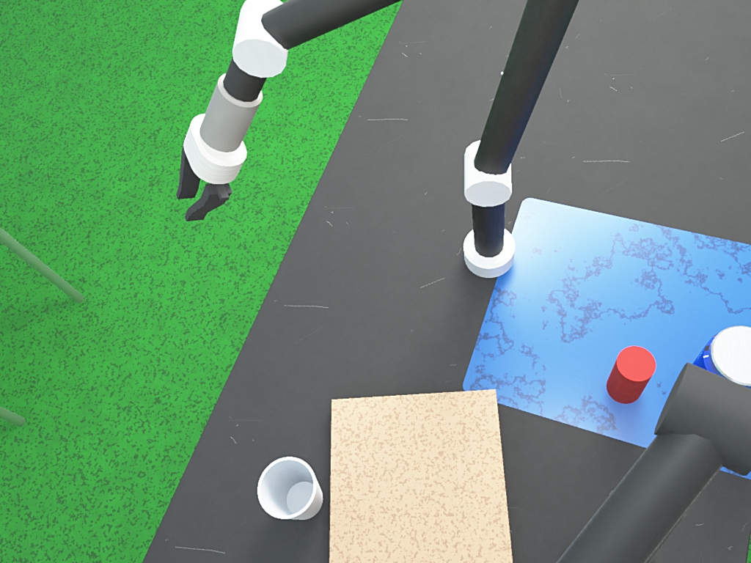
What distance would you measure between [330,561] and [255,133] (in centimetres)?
169.5

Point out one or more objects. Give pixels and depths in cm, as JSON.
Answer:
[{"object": "cup", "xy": [290, 490], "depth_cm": 86.1}]

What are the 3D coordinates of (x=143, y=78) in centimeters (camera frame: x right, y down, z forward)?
(-81.5, -71.2, 245.1)

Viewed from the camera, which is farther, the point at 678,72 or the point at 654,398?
the point at 678,72

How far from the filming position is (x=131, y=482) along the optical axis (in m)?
1.793

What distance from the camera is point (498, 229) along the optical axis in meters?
0.871

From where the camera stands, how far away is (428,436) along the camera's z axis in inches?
33.40

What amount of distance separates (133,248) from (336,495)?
1.507m

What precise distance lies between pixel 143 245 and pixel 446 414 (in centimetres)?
152.1

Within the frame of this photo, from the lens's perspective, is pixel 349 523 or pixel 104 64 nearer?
pixel 349 523

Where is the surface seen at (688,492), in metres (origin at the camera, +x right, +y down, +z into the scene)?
(0.209, 0.141, 0.466)

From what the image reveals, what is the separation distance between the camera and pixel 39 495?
1.815 metres

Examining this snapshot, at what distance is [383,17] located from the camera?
2.406 m

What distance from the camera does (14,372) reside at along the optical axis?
1.993 metres

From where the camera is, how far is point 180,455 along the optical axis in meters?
1.805

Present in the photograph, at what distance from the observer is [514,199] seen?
3.296ft

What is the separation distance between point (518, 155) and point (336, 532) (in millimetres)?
588
